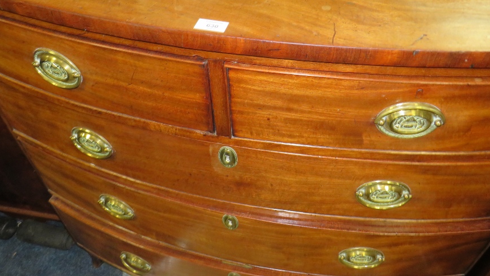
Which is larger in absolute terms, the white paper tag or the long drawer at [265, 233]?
The long drawer.
